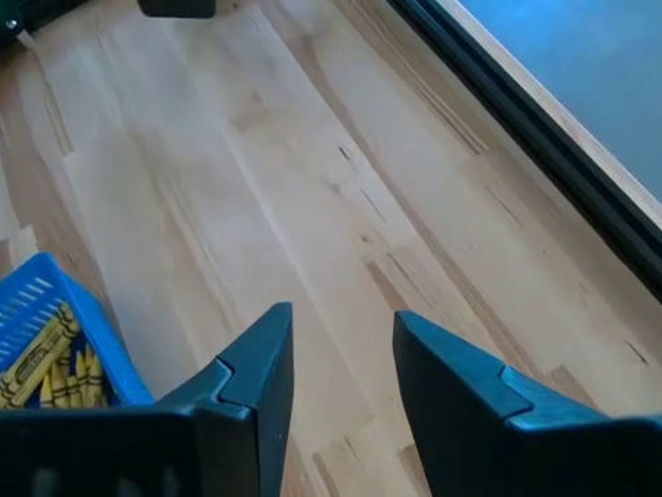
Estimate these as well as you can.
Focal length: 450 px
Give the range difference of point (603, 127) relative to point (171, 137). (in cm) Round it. 86 cm
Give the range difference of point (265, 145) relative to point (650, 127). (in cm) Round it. -86 cm
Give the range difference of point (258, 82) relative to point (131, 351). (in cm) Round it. 7 cm
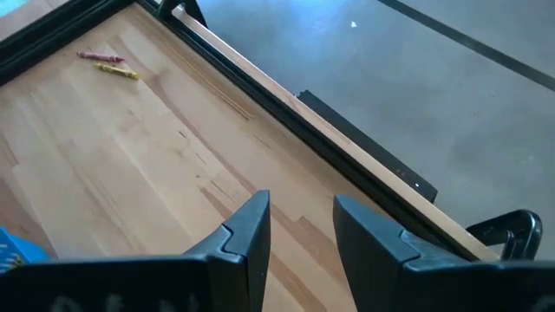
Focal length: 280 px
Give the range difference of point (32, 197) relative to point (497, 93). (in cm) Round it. -98 cm
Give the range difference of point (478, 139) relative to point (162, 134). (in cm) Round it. 86 cm
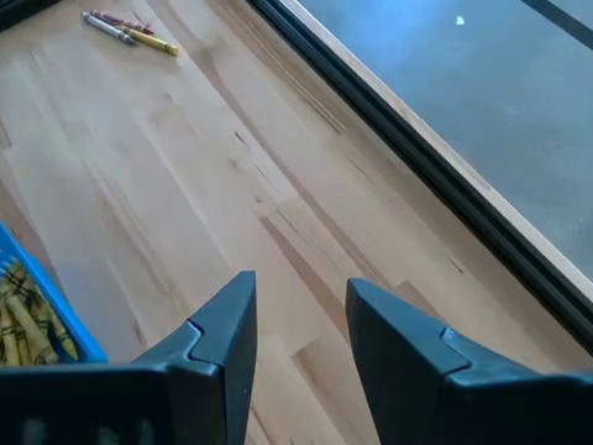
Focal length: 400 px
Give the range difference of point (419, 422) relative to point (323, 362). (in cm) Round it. -25 cm
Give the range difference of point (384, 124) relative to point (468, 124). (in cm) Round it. -102 cm
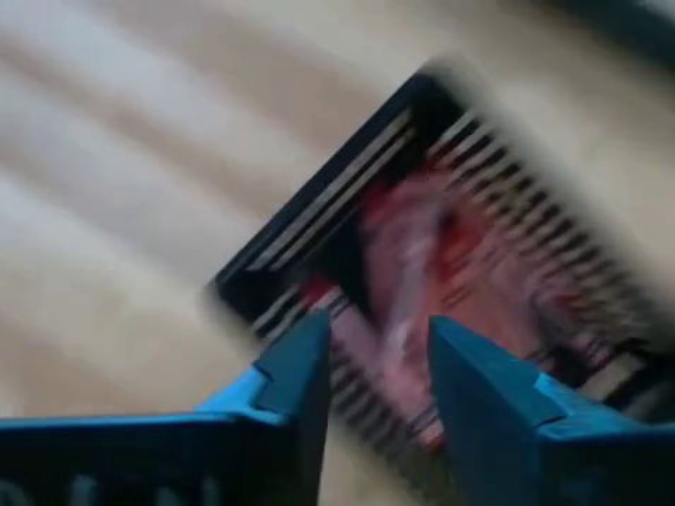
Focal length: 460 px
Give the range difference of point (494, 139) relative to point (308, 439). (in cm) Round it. 9 cm
